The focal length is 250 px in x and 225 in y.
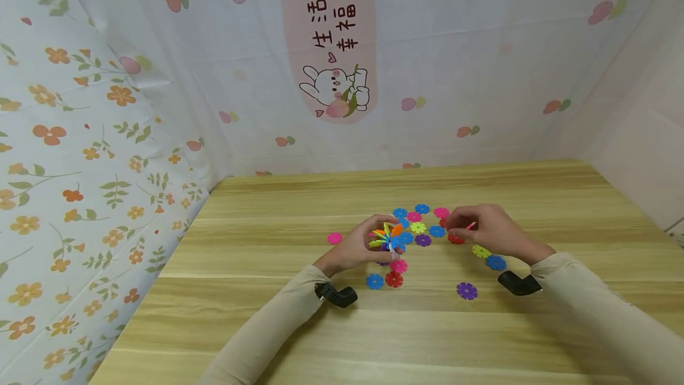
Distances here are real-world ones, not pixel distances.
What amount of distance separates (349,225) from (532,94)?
0.490 meters

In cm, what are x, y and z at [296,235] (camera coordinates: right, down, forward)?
(-9.5, 10.6, 57.1)

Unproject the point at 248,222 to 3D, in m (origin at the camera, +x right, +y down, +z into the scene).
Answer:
(-0.222, 0.081, 0.620)

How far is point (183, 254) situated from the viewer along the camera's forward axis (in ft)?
1.856

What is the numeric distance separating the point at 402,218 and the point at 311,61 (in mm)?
412

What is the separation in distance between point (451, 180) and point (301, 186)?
1.292 feet

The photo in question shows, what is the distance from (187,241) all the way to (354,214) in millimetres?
405

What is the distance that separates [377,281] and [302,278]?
0.512 ft

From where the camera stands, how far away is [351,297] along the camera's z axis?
406 millimetres

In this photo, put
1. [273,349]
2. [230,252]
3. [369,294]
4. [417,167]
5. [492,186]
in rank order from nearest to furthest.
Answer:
[273,349], [369,294], [230,252], [492,186], [417,167]

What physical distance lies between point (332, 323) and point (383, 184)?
38.4 centimetres

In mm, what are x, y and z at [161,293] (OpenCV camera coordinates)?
(-345, 218, 489)

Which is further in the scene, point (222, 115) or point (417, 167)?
point (417, 167)

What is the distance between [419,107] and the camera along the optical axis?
0.545m

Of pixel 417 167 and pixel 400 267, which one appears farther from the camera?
pixel 417 167

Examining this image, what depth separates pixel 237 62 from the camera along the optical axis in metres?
0.493

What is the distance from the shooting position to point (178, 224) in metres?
0.611

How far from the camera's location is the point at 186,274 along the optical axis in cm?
51.7

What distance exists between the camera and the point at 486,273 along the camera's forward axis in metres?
0.454

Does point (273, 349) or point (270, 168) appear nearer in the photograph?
point (273, 349)

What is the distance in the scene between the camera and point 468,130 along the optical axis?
58.9 cm

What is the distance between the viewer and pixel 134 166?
1.699 feet

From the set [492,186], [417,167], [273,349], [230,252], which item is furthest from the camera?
[417,167]
